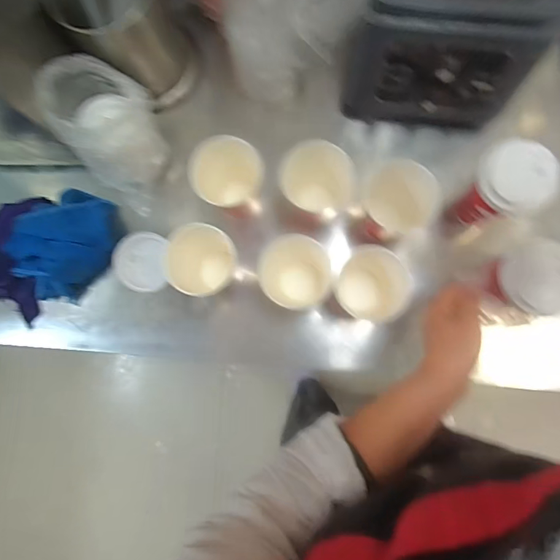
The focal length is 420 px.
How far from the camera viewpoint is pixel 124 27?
0.536 m

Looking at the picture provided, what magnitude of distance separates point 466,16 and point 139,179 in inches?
16.75

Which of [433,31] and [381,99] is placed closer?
[433,31]

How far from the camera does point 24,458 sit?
59.27 inches

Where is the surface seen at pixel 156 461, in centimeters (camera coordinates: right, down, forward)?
(-43.6, 63.9, 147.6)

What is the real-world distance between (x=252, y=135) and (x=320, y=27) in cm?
24.5

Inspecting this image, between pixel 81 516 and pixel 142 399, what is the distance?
46.5 cm

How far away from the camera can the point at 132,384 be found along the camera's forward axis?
150.7cm

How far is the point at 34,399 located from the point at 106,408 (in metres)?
0.264

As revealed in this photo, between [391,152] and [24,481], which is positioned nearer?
[391,152]

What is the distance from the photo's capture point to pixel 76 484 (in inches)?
59.53

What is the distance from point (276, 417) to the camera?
1385 millimetres

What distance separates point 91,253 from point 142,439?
110.3cm

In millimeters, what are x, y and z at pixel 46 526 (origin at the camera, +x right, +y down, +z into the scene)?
(-826, 871, 1482)

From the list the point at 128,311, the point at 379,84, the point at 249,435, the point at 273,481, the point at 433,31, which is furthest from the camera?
the point at 249,435

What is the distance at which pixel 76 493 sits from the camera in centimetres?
150.6

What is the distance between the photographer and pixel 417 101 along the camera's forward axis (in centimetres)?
55.2

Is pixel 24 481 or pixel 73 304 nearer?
pixel 73 304

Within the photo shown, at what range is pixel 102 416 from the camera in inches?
60.15

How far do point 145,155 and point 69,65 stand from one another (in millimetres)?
130

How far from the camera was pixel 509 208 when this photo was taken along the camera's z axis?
0.452 metres

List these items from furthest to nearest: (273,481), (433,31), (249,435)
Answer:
1. (249,435)
2. (433,31)
3. (273,481)

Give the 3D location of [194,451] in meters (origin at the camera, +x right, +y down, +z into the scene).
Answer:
(-0.292, 0.587, 1.439)
